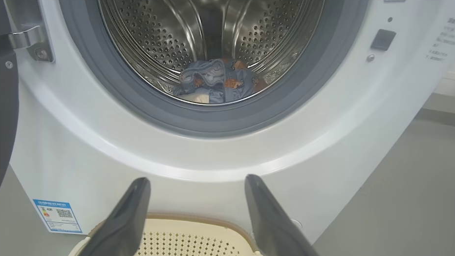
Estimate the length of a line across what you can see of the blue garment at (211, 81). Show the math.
Physical size ≈ 15.5 cm
Edges: (181, 81), (258, 81)
Size in the image = 258 - 181 = 77 px
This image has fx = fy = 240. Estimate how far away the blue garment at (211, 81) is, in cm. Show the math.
Distance = focal length · physical size / size in the image = 240 · 15.5 / 77 = 48.3 cm
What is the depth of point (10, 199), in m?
0.556
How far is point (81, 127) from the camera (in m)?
0.332
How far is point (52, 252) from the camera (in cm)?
47.8
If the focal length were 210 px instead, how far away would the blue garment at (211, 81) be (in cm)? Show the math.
Distance = focal length · physical size / size in the image = 210 · 15.5 / 77 = 42.3 cm
